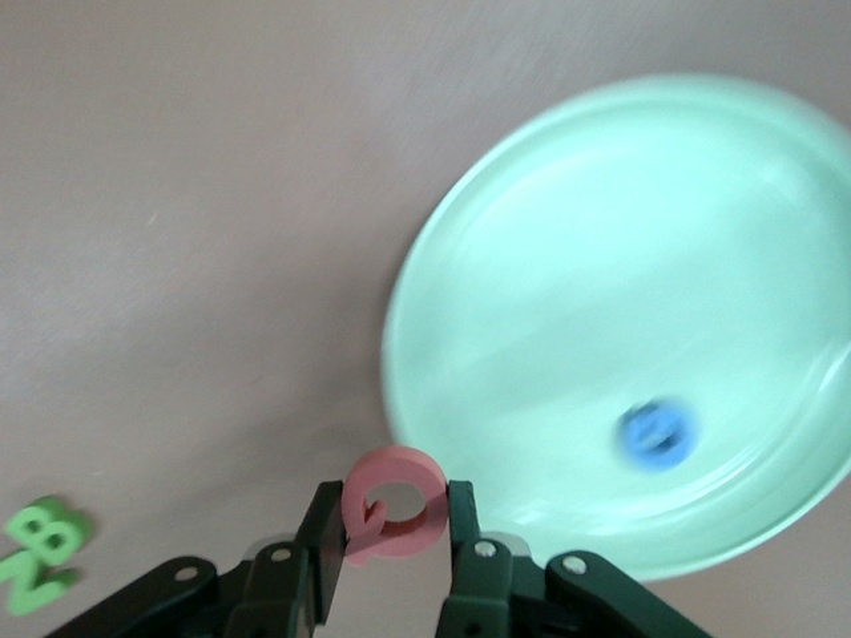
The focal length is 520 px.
the blue letter at column 654, row 435 observed depth:
9 inches
